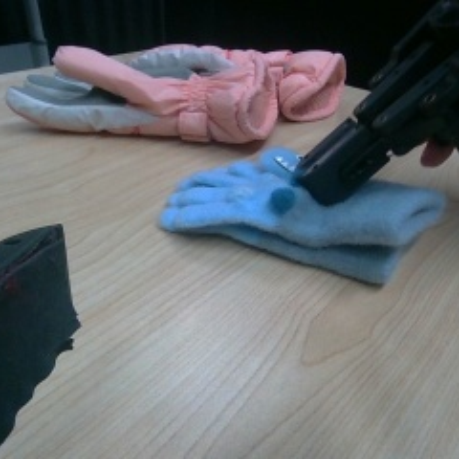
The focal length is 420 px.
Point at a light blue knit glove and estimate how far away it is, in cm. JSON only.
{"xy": [240, 201], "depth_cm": 21.6}
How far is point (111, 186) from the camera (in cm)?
26.7
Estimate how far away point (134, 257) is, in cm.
20.8
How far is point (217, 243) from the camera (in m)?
0.220
